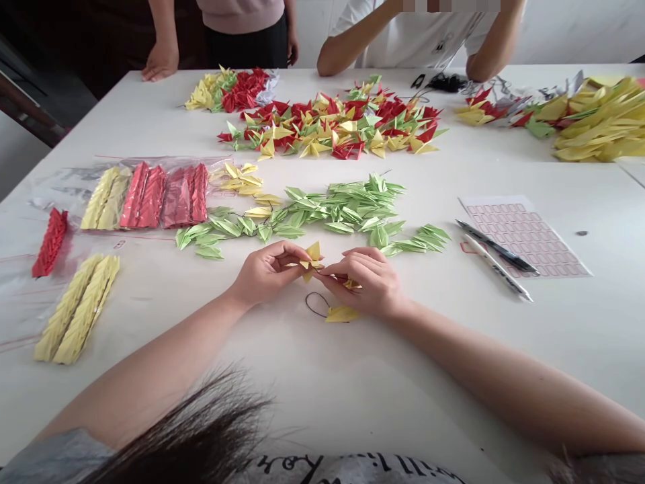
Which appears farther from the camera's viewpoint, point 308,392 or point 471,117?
point 471,117

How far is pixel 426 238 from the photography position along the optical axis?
0.377m

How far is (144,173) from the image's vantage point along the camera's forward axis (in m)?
0.333

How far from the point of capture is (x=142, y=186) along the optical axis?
32.0cm

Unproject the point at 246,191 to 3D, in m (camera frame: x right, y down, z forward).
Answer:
(-0.141, -0.127, 0.379)

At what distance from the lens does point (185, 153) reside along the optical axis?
41.6 cm

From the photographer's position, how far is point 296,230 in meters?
0.323

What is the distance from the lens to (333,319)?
287mm

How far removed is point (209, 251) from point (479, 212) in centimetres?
47.5

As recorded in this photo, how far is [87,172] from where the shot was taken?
1.079 feet

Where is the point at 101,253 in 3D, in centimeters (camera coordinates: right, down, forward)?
(-34.6, 2.3, 27.0)

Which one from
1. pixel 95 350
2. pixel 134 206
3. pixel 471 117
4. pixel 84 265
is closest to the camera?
pixel 95 350

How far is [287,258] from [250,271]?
0.194 feet

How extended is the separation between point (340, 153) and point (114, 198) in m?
0.459

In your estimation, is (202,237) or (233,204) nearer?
(202,237)

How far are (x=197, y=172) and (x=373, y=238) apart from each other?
0.348 meters

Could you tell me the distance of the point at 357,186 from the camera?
38.2 cm

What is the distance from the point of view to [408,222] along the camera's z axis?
0.398m

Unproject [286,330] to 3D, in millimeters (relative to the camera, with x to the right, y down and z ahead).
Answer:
(-48, 155, 274)

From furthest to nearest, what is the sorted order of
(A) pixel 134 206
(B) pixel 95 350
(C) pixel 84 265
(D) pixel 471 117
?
(D) pixel 471 117, (A) pixel 134 206, (C) pixel 84 265, (B) pixel 95 350

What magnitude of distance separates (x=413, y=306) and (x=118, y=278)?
41.4cm

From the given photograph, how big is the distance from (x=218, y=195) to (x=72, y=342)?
351 mm
